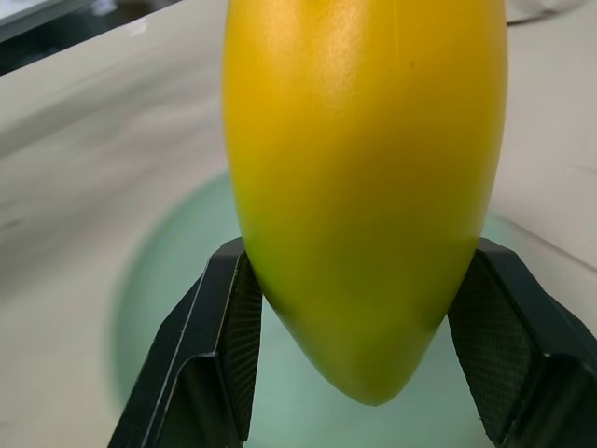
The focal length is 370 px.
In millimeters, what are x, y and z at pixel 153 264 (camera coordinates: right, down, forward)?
(-86, 25, 226)

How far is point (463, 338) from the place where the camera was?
0.079 meters

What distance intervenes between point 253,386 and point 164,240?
0.610 feet

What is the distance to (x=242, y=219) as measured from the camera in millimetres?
67

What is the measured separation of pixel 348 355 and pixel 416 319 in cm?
1.5

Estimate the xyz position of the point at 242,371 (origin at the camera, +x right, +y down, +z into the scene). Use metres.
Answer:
(-0.009, 0.027, 0.067)

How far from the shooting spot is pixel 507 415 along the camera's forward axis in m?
0.064

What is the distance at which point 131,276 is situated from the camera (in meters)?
0.222

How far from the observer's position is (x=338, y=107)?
0.055 metres

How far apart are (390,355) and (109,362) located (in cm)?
15.8

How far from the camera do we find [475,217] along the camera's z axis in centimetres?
6.1

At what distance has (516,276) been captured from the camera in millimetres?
68

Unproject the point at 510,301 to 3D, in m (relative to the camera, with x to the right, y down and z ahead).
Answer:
(0.038, 0.014, 0.064)

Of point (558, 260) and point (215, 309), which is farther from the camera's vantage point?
point (558, 260)

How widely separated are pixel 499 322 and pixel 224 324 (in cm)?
4.9

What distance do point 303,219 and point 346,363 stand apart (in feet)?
0.109

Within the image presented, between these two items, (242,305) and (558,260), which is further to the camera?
(558,260)

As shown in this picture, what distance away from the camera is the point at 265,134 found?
5.8 centimetres

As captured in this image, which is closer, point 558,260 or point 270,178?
point 270,178

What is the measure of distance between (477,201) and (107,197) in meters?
0.306

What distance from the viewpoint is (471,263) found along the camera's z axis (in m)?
0.077
